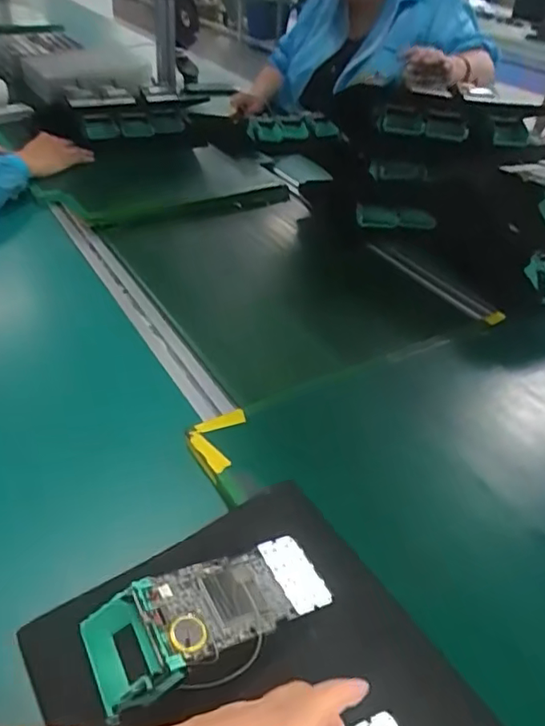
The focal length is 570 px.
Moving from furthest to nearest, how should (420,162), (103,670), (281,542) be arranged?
(420,162) > (281,542) > (103,670)

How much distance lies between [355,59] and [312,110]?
0.557 ft

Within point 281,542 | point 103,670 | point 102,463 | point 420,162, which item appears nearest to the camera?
point 103,670

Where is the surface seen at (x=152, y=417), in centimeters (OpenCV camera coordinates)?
(-25.1, 11.5, 120.5)

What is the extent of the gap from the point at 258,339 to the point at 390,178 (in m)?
0.449

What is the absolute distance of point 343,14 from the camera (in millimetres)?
1658

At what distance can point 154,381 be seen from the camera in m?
1.136

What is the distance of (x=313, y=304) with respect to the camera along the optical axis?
120.8 centimetres

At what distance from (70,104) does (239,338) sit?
637 mm

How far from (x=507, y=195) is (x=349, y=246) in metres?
0.290

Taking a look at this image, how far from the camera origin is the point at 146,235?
1.041 meters

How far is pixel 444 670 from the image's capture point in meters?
0.402

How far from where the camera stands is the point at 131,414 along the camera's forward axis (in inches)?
47.68

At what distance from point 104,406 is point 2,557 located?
48.0 cm

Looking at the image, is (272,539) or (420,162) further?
(420,162)

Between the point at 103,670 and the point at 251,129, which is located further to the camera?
the point at 251,129

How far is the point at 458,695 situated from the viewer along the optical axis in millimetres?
390

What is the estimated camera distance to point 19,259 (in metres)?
1.020

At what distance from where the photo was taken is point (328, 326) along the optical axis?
1.229 meters

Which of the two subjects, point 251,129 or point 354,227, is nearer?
point 354,227

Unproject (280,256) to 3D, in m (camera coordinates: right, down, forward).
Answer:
(0.015, -0.213, 1.142)

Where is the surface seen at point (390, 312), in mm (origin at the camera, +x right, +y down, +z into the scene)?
(236, -100, 1148)

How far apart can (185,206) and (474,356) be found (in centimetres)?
58.6
